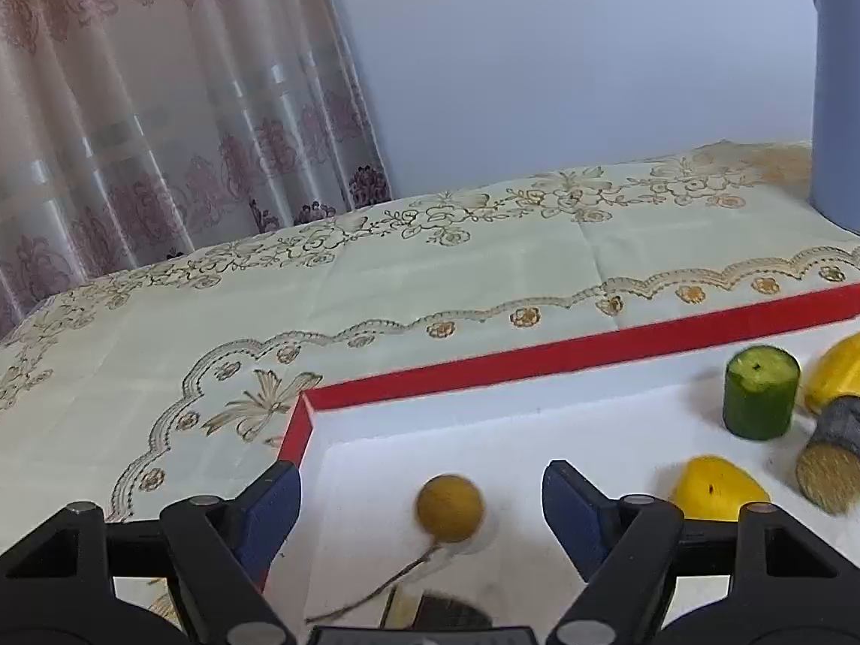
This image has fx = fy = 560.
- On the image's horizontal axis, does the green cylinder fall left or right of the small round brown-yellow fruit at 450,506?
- Right
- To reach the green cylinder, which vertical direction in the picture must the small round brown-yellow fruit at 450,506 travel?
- Up
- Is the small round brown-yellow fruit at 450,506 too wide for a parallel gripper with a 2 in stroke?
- No
